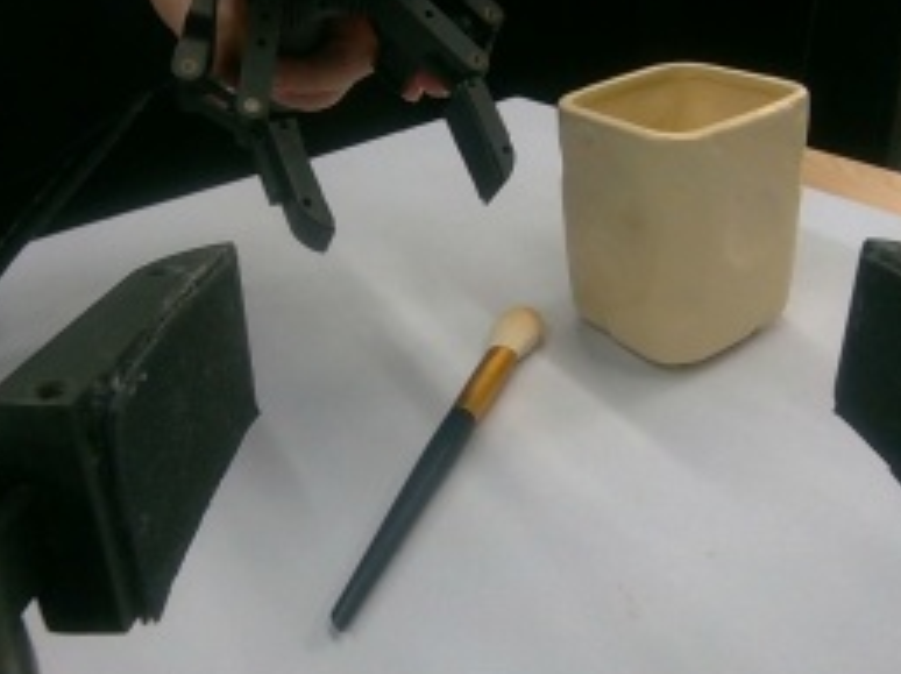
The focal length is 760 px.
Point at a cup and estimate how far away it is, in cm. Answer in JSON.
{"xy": [696, 277], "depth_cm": 30.6}
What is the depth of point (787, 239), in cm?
32.4
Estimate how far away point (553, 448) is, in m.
0.303
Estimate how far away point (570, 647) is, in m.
0.227
